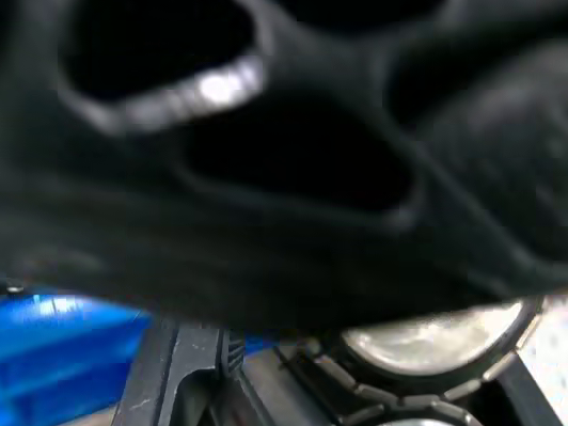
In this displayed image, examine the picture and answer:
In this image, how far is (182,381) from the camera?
2.59 inches

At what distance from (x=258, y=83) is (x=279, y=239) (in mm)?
16

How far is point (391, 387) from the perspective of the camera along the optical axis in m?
0.06

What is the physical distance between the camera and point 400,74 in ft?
0.14

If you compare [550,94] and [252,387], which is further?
[252,387]

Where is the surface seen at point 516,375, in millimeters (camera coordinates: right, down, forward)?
(37, 26, 69)

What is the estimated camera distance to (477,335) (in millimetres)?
65

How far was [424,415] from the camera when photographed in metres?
0.06

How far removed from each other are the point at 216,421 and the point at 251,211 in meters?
0.04

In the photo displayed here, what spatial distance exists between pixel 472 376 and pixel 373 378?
15mm

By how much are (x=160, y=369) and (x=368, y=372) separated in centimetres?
3.2

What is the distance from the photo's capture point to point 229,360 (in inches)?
2.67

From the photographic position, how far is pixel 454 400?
65mm

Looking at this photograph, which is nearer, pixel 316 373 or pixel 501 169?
pixel 501 169

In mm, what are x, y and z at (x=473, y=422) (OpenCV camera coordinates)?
(28, 31, 64)

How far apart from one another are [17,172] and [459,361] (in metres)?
0.06

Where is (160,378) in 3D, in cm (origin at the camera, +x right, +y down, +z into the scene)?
(-2.0, 2.6, 6.6)

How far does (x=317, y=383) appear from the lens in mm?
65

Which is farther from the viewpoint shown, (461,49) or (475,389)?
(475,389)

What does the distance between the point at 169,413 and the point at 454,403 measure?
0.141 feet

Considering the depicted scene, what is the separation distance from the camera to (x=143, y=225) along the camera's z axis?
49 millimetres
